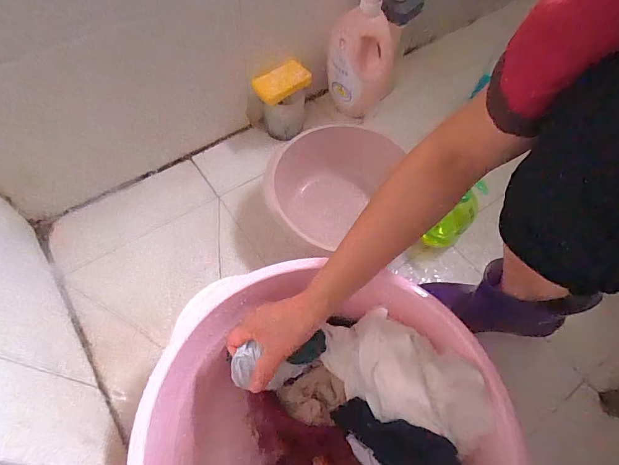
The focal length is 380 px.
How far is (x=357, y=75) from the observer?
738mm

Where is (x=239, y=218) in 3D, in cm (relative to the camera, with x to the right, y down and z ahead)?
(-13.2, -2.6, 71.2)

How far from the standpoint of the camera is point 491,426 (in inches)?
15.93

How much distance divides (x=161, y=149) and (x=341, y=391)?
0.559 metres

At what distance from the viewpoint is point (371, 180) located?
758mm

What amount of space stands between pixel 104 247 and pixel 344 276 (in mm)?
463

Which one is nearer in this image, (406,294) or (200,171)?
(406,294)

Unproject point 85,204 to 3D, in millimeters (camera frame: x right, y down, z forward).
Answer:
(-416, -52, 694)

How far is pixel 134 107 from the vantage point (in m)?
0.659

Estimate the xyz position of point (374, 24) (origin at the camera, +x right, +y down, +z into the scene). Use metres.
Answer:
(0.112, -0.361, 0.662)

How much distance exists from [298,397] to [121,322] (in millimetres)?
310

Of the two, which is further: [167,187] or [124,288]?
[167,187]

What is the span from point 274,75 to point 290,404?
56.0cm

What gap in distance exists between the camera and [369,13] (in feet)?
2.109

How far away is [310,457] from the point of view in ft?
1.502

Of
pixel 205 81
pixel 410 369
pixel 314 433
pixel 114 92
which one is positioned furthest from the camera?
pixel 205 81

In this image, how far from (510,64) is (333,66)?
0.524 meters

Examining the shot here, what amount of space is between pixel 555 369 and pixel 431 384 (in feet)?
1.070

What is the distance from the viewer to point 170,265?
65.4 centimetres

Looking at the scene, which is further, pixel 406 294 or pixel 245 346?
pixel 406 294

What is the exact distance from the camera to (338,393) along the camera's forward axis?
49.7 cm

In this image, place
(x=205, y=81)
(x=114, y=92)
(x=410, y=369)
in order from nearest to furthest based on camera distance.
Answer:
(x=410, y=369), (x=114, y=92), (x=205, y=81)

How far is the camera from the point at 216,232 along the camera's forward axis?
69.3 centimetres
